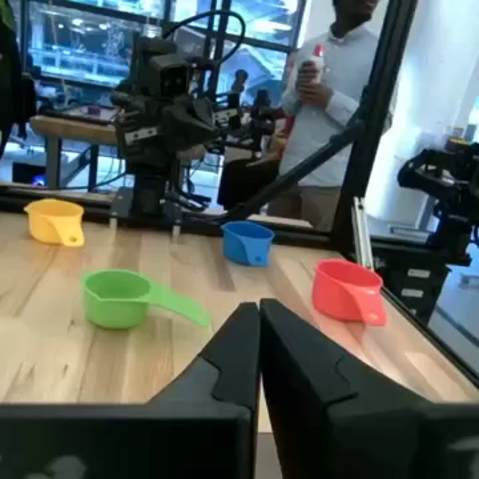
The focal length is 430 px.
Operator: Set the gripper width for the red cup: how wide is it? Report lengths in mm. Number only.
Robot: 84
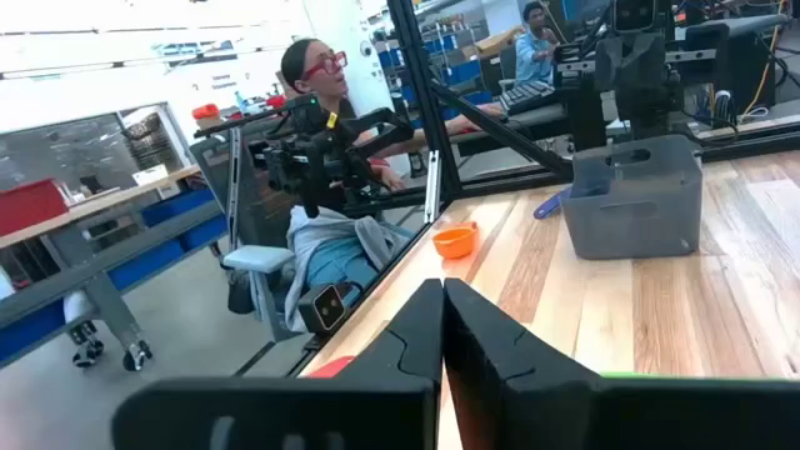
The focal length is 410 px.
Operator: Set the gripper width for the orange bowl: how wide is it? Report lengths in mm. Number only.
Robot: 61
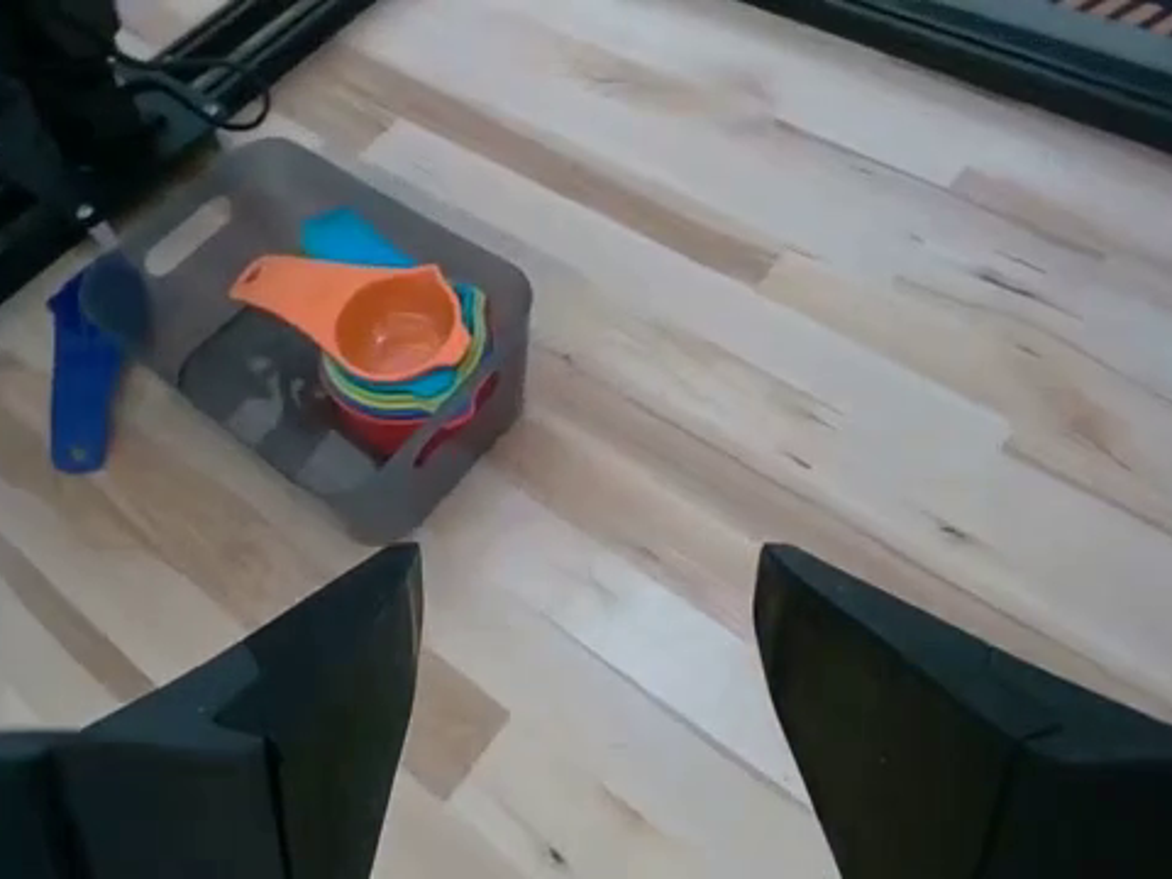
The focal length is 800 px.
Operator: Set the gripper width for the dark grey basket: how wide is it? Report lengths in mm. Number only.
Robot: 220
